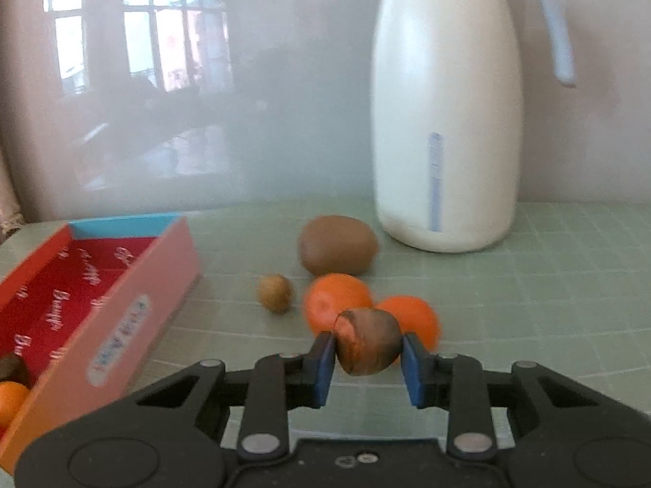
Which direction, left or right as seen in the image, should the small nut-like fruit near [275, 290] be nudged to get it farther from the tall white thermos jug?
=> Left
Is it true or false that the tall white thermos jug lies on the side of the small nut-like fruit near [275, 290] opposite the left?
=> True
